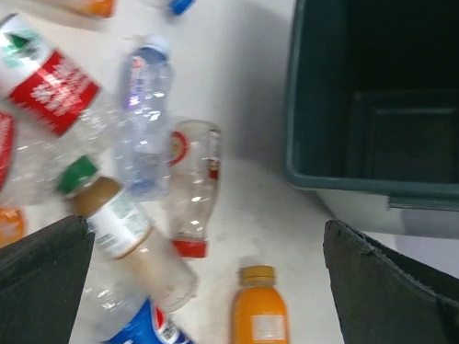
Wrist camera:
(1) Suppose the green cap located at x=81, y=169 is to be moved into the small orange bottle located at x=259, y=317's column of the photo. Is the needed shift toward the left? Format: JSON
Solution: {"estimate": "no"}
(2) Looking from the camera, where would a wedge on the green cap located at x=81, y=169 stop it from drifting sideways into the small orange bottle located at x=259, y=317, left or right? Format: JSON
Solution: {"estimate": "right"}
